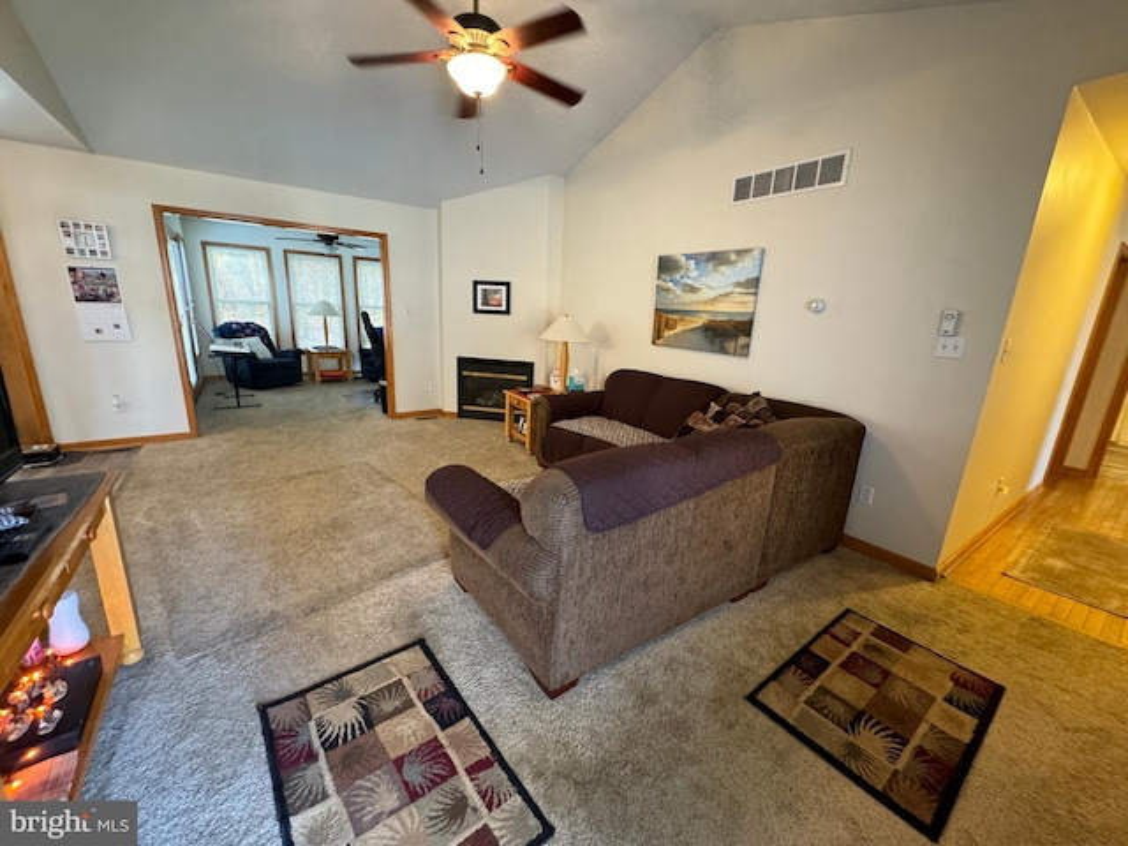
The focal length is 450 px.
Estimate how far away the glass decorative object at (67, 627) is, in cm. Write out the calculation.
Opposite edges: (69, 590), (69, 655)
True span ≈ 21.2 cm
Apparent span = 655 − 590 = 65 px
Distance = focal length × true span ÷ apparent span = 450 × 21.2 ÷ 65 = 146.8 cm
